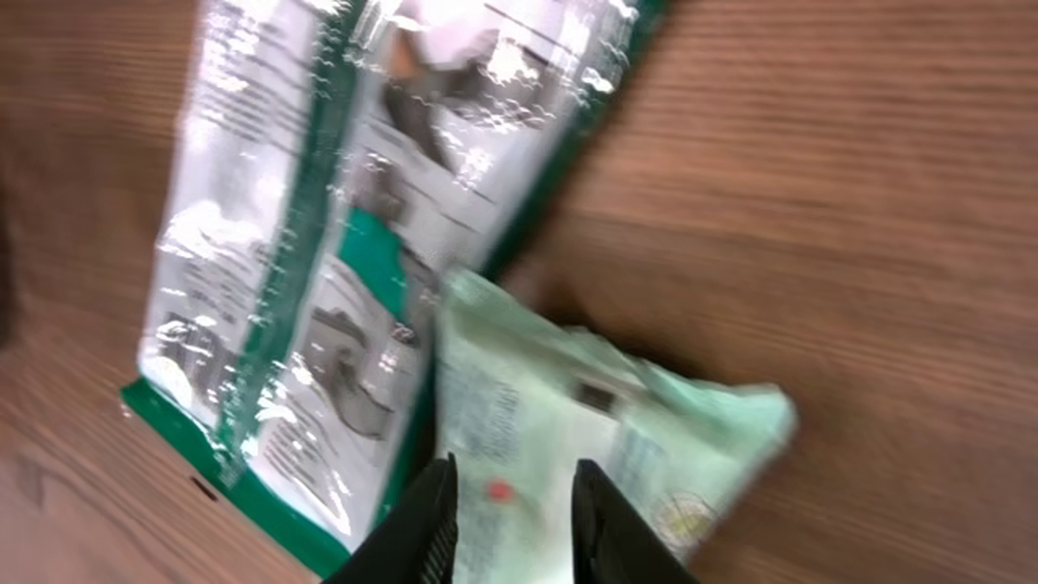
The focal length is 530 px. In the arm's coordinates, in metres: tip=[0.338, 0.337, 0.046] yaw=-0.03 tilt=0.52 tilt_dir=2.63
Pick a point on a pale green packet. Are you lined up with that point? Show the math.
Pale green packet: pixel (600, 424)
Where the gripper would land: (554, 439)
Offset right in the picture ≈ 0.009 m
Offset up in the picture ≈ 0.004 m
Picture right, in the arm's axes = (cos(yaw), sin(yaw)) = (cos(-0.03), sin(-0.03)) = (1.000, -0.030)
Picture up, in the arm's axes = (-sin(yaw), cos(yaw)) = (0.030, 1.000)
Move = offset right * picture right + offset up * picture up = 0.009 * (1.000, -0.030) + 0.004 * (0.030, 1.000) = (0.009, 0.004) m
Target = tip + move = (0.338, 0.337) + (0.009, 0.004) = (0.347, 0.341) m
Distance to move = sqrt(0.009^2 + 0.004^2) = 0.010 m
Lined up (within 0.02 m)? 0.010 < 0.02, so yes
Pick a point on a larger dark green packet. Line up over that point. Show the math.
Larger dark green packet: pixel (308, 278)
Where the gripper would land: (554, 439)
Offset right in the picture ≈ -0.099 m
Offset up in the picture ≈ 0.023 m
Picture right, in the arm's axes = (cos(yaw), sin(yaw)) = (cos(-0.03), sin(-0.03)) = (1.000, -0.030)
Picture up, in the arm's axes = (-sin(yaw), cos(yaw)) = (0.030, 1.000)
Move = offset right * picture right + offset up * picture up = -0.099 * (1.000, -0.030) + 0.023 * (0.030, 1.000) = (-0.098, 0.026) m
Target = tip + move = (0.338, 0.337) + (-0.098, 0.026) = (0.240, 0.363) m
Distance to move = sqrt((-0.098)^2 + 0.026^2) = 0.101 m
Lined up to begin with (within 0.02 m)? 0.101 >= 0.02, so no
